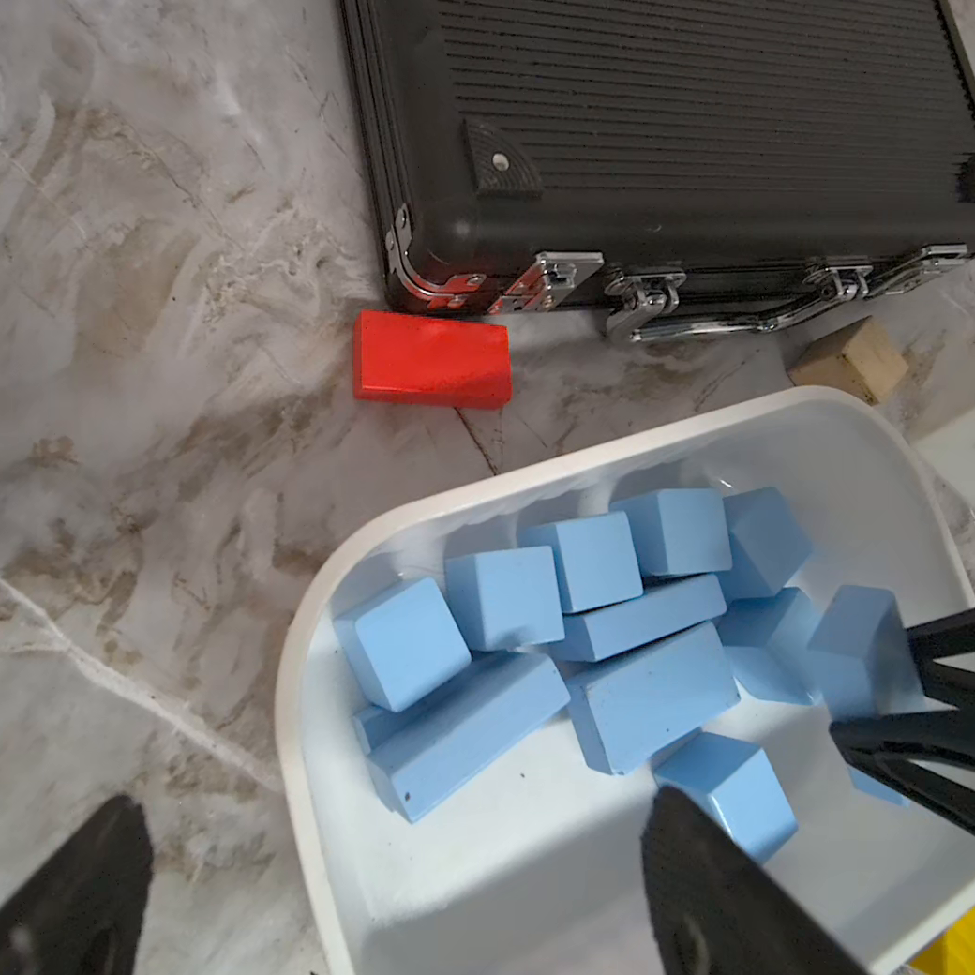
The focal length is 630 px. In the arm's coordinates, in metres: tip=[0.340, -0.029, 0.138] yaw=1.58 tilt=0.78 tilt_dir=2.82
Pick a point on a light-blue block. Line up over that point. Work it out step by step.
Light-blue block: at (398, 632)
Spot straight below the gripper: (318, 750)
Error right in the picture ≈ 0.030 m
Error up in the picture ≈ 0.026 m
Picture right, in the arm's axes = (cos(yaw), sin(yaw)) = (cos(1.58), sin(1.58)) = (-0.009, 1.000)
Picture up, in the arm's axes = (-sin(yaw), cos(yaw)) = (-1.000, -0.009)
Move = error right · picture right + error up · picture up = 0.030 · (-0.009, 1.000) + 0.026 · (-1.000, -0.009) = (-0.026, 0.030) m
Goal = tip + move = (0.340, -0.029) + (-0.026, 0.030) = (0.314, 0.001) m
Distance to move = √((-0.026)² + 0.030²) = 0.040 m
Lined up before the move (within 0.02 m)? 0.040 ≥ 0.02, so no
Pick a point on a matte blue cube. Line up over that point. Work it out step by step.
Matte blue cube: at (498, 585)
Spot straight below the gripper: (318, 750)
Error right in the picture ≈ 0.064 m
Error up in the picture ≈ 0.040 m
Picture right, in the arm's axes = (cos(yaw), sin(yaw)) = (cos(1.58), sin(1.58)) = (-0.009, 1.000)
Picture up, in the arm's axes = (-sin(yaw), cos(yaw)) = (-1.000, -0.009)
Move = error right · picture right + error up · picture up = 0.064 · (-0.009, 1.000) + 0.040 · (-1.000, -0.009) = (-0.041, 0.064) m
Goal = tip + move = (0.340, -0.029) + (-0.041, 0.064) = (0.299, 0.035) m
Distance to move = √((-0.041)² + 0.064²) = 0.076 m
Lined up before the move (within 0.02 m)? 0.076 ≥ 0.02, so no
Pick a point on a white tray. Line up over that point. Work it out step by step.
White tray: at (492, 901)
Spot straight below the gripper: (318, 750)
Error right in the picture ≈ 0.073 m
Error up in the picture ≈ -0.058 m
Picture right, in the arm's axes = (cos(yaw), sin(yaw)) = (cos(1.58), sin(1.58)) = (-0.009, 1.000)
Picture up, in the arm's axes = (-sin(yaw), cos(yaw)) = (-1.000, -0.009)
Move = error right · picture right + error up · picture up = 0.073 · (-0.009, 1.000) + (-0.058) · (-1.000, -0.009) = (0.057, 0.074) m
Goal = tip + move = (0.340, -0.029) + (0.057, 0.074) = (0.397, 0.045) m
Distance to move = √(0.057² + 0.074²) = 0.093 m
Lined up before the move (within 0.02 m)? 0.093 ≥ 0.02, so no
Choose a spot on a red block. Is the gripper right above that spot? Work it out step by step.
Red block: at (436, 362)
Spot straight below the gripper: (318, 750)
Error right in the picture ≈ 0.049 m
Error up in the picture ≈ 0.118 m
Picture right, in the arm's axes = (cos(yaw), sin(yaw)) = (cos(1.58), sin(1.58)) = (-0.009, 1.000)
Picture up, in the arm's axes = (-sin(yaw), cos(yaw)) = (-1.000, -0.009)
Move = error right · picture right + error up · picture up = 0.049 · (-0.009, 1.000) + 0.118 · (-1.000, -0.009) = (-0.118, 0.048) m
Goal = tip + move = (0.340, -0.029) + (-0.118, 0.048) = (0.222, 0.019) m
Distance to move = √((-0.118)² + 0.048²) = 0.127 m
Lined up (within 0.02 m)? 0.127 ≥ 0.02, so no
